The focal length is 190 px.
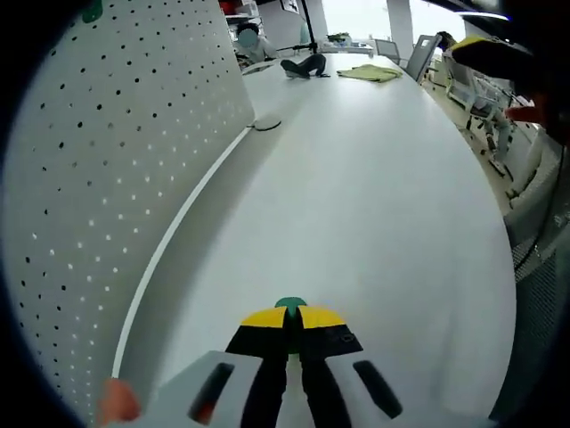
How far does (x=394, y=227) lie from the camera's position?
15.9 centimetres

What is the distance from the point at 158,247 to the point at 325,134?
28.7 centimetres

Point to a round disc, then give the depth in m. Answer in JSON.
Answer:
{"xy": [265, 126], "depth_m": 0.321}

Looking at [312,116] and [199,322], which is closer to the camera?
[199,322]

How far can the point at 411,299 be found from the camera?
0.12 m

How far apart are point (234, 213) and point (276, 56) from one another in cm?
196.1

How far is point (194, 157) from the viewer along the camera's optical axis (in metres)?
0.22

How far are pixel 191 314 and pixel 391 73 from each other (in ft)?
2.85

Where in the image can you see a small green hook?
[289, 306]

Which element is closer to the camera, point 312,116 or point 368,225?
point 368,225

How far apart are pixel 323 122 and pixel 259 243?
0.24 meters

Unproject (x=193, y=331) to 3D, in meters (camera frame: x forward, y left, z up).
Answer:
(0.134, 0.088, -0.103)

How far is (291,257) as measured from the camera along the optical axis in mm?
164

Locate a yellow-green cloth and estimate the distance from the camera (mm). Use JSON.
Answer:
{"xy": [368, 74], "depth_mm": 479}

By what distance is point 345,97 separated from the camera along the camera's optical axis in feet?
1.19

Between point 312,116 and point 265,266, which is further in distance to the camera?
point 312,116

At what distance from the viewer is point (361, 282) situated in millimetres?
138

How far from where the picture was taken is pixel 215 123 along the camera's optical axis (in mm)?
242

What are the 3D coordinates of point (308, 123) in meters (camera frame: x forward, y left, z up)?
(0.302, -0.033, 0.167)

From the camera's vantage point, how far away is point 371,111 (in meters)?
0.30

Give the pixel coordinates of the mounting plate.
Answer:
(98, 177)

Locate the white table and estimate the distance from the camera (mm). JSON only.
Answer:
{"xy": [356, 204], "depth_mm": 183}
